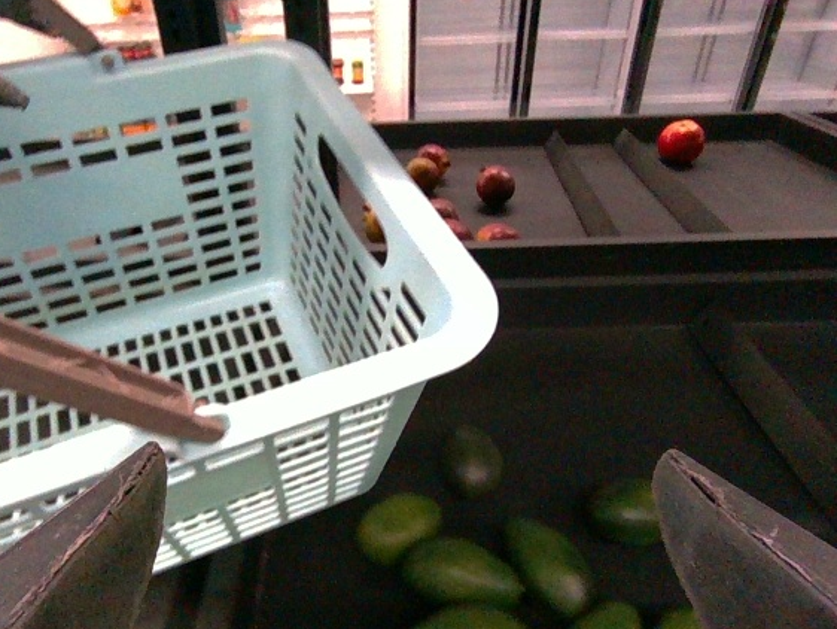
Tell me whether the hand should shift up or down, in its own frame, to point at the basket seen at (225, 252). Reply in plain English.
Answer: In the tool frame, pointing straight at the basket seen at (225, 252) requires the gripper to move down.
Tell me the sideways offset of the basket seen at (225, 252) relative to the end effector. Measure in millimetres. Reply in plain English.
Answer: The lateral offset of the basket seen at (225, 252) from the gripper fingertips is 118 mm left.
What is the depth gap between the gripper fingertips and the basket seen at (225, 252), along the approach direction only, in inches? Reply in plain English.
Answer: Projected onto the approach axis, the distance from the fingertips to the basket seen at (225, 252) comes to 14.7 in.
